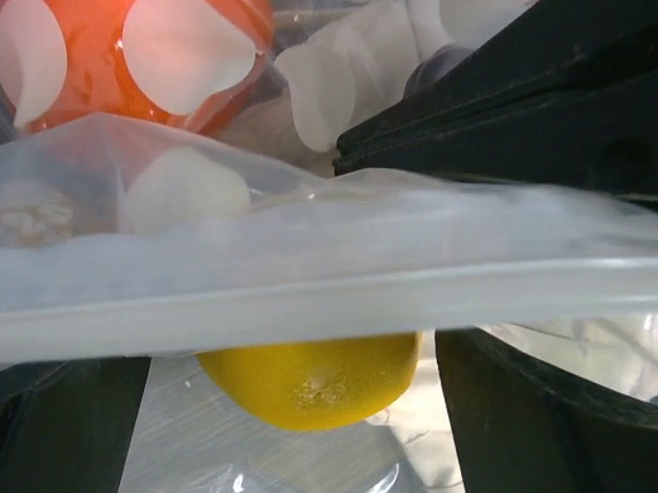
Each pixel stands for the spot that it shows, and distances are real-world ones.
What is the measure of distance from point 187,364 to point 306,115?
0.118 meters

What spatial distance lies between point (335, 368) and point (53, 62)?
0.098 metres

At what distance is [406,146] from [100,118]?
2.73 inches

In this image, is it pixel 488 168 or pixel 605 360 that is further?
pixel 605 360

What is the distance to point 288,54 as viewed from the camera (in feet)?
0.444

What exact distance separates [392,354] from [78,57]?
104mm

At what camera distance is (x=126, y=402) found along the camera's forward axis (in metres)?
0.124

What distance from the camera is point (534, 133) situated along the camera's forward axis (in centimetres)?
9.0

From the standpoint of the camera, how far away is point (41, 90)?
10.8 centimetres

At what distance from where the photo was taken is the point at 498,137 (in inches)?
3.81

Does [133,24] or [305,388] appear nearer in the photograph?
[133,24]

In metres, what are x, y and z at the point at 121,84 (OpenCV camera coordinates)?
(-0.046, -0.036, 0.108)

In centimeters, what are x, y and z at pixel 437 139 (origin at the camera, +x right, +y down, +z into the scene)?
(2.3, -2.3, 10.9)

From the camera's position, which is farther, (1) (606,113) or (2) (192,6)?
(2) (192,6)

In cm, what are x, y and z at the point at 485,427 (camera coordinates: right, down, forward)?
(3.5, 4.0, 11.1)

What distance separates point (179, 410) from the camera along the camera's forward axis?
20.1cm

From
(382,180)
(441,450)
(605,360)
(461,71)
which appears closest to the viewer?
(461,71)

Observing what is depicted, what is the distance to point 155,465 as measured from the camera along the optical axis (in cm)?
19.8

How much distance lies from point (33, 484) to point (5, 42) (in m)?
0.095

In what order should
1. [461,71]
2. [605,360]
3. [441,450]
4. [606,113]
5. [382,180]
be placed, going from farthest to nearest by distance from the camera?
[605,360] > [441,450] > [382,180] > [461,71] > [606,113]

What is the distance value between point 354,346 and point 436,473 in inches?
5.91

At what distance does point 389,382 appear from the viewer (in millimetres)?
132

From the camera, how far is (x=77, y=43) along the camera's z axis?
0.348 ft
